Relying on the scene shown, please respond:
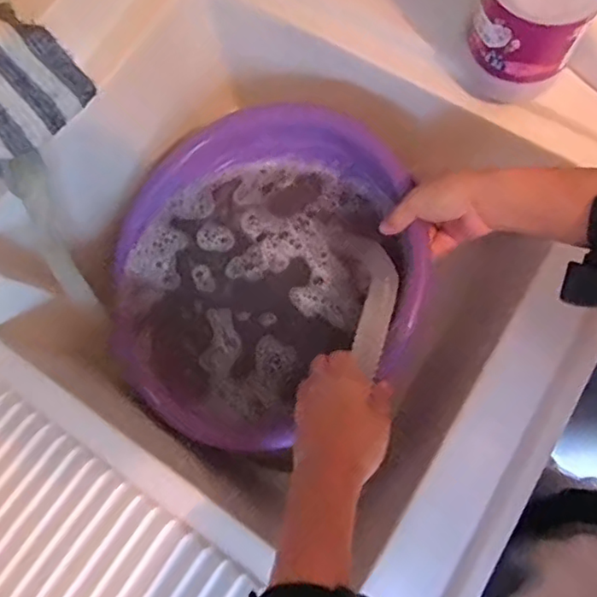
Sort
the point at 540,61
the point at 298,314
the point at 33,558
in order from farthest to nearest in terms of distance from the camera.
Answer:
the point at 298,314
the point at 33,558
the point at 540,61

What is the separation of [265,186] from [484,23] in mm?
292

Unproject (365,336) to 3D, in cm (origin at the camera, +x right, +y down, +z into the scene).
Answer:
(6.3, 3.5, 57.0)

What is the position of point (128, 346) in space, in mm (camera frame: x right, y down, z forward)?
(-173, 47, 631)

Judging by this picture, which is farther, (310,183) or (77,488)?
(310,183)

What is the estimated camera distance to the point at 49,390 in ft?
1.811

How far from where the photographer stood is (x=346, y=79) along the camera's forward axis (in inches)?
25.06

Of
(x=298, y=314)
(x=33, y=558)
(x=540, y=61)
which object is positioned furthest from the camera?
(x=298, y=314)

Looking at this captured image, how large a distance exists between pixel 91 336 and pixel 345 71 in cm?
38.0

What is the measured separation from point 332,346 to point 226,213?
0.187 m

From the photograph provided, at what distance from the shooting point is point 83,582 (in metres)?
0.540

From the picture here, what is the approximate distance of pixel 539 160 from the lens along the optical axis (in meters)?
0.567

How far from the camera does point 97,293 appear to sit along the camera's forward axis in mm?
636

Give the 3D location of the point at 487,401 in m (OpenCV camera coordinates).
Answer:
(0.157, 0.085, 0.510)

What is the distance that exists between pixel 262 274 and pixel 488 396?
10.52 inches

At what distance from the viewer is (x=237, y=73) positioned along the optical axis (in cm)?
71.4

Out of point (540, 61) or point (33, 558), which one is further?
point (33, 558)

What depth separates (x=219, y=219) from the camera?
666 mm

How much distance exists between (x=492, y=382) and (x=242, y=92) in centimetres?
46.1

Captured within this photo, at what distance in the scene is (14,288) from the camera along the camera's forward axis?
0.586 m

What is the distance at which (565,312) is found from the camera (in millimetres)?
488

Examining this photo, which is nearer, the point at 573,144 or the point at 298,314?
the point at 573,144

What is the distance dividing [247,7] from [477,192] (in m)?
0.328
